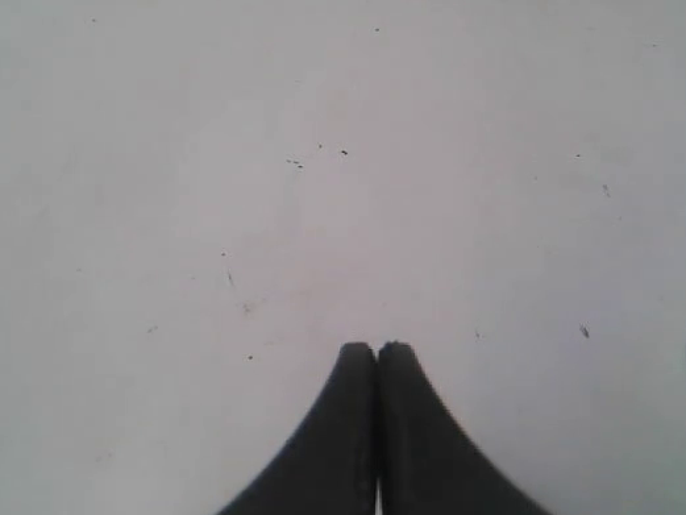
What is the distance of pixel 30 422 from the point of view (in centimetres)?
22.3

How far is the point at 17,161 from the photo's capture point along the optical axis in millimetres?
290

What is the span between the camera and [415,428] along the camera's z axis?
0.087 m

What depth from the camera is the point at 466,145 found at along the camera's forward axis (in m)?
0.295

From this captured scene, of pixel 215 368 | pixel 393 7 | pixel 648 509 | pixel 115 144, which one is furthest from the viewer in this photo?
pixel 393 7

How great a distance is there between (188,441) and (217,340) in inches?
1.43

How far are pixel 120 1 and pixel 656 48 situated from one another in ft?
0.966

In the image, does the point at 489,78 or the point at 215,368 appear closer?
the point at 215,368

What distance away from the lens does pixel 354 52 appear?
338mm

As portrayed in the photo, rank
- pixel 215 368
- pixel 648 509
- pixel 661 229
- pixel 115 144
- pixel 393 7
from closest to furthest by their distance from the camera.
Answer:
pixel 648 509 < pixel 215 368 < pixel 661 229 < pixel 115 144 < pixel 393 7

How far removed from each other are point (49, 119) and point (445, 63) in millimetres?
195

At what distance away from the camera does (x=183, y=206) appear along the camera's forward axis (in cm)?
27.5

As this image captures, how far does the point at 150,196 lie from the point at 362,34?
149 mm

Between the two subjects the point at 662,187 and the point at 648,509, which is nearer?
the point at 648,509

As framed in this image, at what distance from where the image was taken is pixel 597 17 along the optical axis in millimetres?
356

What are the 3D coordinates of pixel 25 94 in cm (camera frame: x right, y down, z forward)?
(-15.3, -7.9, 31.7)

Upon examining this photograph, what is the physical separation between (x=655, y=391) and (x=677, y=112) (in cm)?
15.5

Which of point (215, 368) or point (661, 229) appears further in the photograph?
point (661, 229)

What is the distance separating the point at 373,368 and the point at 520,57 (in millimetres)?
276

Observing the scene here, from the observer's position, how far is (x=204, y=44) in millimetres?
341

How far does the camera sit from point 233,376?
22.9 centimetres

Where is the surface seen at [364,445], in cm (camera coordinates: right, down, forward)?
(0.3, 2.4, 8.5)

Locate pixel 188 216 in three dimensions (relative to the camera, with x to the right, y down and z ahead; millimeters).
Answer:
(-64, -17, 271)
